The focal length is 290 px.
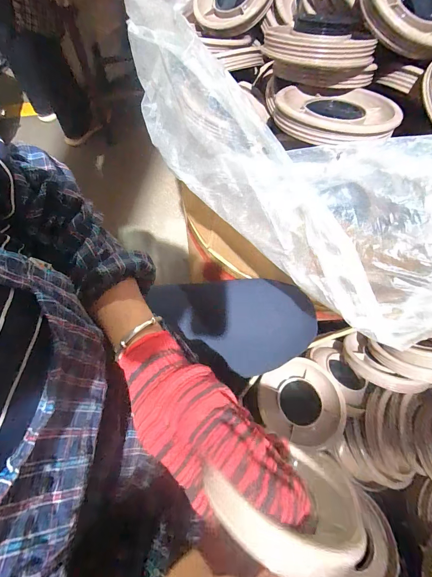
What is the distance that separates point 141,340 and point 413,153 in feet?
0.971

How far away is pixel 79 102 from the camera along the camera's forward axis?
1118 mm

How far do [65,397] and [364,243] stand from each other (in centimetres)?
27.2

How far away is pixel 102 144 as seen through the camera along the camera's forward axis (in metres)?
1.180

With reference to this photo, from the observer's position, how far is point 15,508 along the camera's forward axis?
7.07 inches

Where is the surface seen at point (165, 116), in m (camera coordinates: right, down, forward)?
(-0.063, -0.216, 0.320)

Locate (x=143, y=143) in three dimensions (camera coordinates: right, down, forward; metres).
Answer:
(-0.327, -0.653, 1.159)

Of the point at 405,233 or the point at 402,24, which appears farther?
the point at 402,24

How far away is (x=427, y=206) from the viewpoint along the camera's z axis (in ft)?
0.764

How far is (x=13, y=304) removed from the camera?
18.3 centimetres

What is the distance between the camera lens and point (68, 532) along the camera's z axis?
21.8 cm

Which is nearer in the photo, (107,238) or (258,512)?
(258,512)

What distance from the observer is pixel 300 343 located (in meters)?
0.419

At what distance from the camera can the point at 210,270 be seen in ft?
1.852

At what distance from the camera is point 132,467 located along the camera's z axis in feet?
1.199

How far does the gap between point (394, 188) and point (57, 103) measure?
4.813 ft

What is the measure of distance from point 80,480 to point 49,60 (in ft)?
4.549

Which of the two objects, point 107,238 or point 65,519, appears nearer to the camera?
point 65,519

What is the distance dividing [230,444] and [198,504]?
0.183 feet

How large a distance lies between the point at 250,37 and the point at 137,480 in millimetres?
610

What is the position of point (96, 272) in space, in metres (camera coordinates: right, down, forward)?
(-0.122, -0.020, 0.281)

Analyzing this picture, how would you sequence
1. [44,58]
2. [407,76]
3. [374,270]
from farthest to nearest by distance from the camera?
[44,58]
[407,76]
[374,270]

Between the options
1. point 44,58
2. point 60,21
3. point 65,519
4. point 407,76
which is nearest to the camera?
point 65,519
